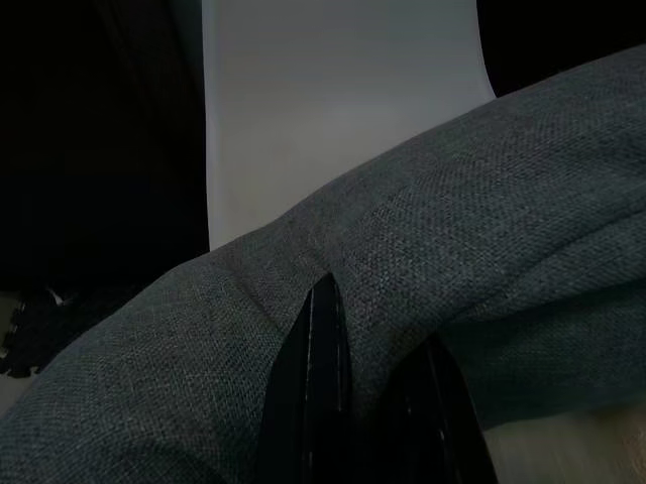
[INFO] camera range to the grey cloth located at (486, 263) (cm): 7
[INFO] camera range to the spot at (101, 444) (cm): 7
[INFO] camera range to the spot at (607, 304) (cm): 9
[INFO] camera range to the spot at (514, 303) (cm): 7
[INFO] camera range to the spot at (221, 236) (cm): 51
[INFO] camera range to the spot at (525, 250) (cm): 7
